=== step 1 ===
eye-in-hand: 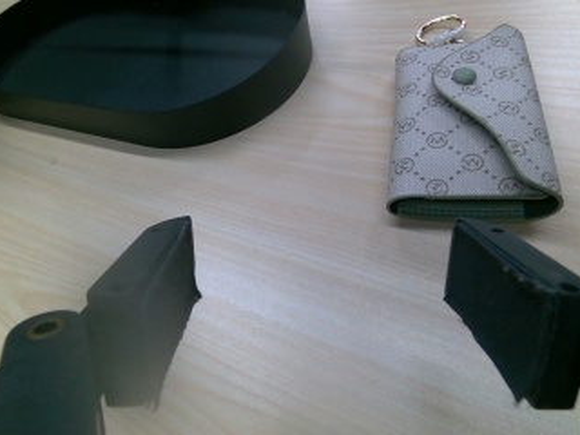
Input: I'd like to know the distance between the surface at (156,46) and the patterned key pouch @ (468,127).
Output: roughly 24.6 centimetres
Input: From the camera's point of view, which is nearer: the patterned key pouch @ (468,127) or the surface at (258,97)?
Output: the patterned key pouch @ (468,127)
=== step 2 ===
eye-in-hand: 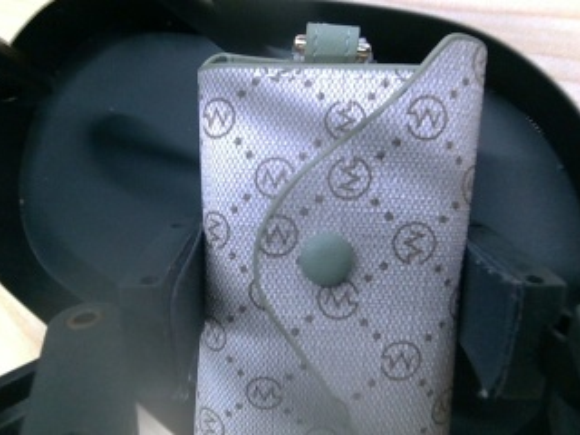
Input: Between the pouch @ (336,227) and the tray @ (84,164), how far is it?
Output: roughly 18.5 centimetres
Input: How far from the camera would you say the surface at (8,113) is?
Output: roughly 22.6 centimetres
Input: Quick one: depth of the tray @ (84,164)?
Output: roughly 21.4 centimetres
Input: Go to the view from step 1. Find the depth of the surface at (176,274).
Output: roughly 8.8 centimetres
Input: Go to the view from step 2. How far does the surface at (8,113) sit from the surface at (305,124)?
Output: roughly 22.8 centimetres
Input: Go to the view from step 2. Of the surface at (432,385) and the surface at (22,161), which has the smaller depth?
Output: the surface at (432,385)
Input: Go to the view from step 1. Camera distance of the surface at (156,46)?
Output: roughly 30.6 centimetres
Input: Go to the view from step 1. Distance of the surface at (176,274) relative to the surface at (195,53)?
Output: roughly 24.4 centimetres
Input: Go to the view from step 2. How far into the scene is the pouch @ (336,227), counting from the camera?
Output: roughly 7.8 centimetres
